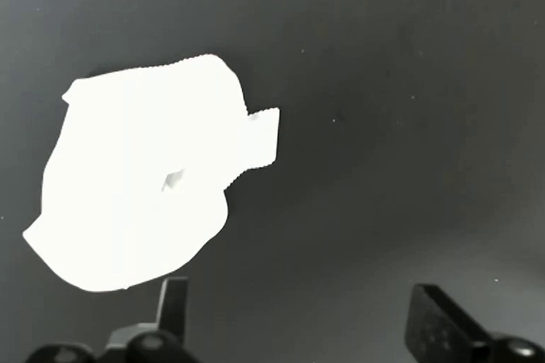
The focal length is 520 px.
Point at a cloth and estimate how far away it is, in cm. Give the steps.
Position in the image: (135, 175)
Opposite edges: (55, 274), (221, 59)
Span in pixels = √((221 − 55)² + (274 − 59)²) = 272 px
Actual span ≈ 18.8 cm
Depth = focal length × actual span ÷ span in pixels = 520 × 18.8 ÷ 272 = 35.9 cm
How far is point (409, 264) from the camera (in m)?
0.428
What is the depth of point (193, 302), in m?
0.408
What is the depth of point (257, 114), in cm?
35.6
